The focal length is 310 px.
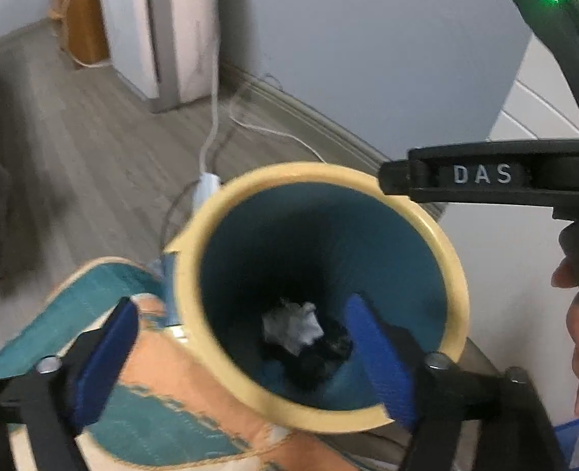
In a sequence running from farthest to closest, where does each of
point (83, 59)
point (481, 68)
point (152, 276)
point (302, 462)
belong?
point (83, 59) > point (481, 68) > point (152, 276) > point (302, 462)

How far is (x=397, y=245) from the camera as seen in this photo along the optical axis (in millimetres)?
342

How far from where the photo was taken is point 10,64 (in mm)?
1089

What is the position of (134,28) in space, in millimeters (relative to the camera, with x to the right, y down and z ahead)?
(-387, -542, 611)

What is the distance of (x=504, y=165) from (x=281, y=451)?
0.22 meters

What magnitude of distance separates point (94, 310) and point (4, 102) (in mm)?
1358

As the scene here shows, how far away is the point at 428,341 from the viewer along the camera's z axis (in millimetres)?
261

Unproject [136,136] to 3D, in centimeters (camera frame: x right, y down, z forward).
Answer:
(-40.8, -26.7, 74.0)

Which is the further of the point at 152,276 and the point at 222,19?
the point at 222,19

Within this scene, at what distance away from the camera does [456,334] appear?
232 mm

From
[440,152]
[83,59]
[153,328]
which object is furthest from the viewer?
[83,59]

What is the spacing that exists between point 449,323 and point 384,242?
0.14m

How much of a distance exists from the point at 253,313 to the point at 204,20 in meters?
0.77

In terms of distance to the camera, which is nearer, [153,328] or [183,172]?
[153,328]

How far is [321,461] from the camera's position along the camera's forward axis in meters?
0.19

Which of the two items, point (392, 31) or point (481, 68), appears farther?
point (392, 31)

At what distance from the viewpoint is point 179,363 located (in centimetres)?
21.4

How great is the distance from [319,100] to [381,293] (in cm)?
53.1

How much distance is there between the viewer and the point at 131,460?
0.16 metres

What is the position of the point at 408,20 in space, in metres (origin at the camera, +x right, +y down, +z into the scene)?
(0.236, -0.383, 0.445)

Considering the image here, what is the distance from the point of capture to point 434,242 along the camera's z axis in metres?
0.30

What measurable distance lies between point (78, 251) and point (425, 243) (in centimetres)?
59.0

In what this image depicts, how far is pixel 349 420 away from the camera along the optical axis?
0.18 metres
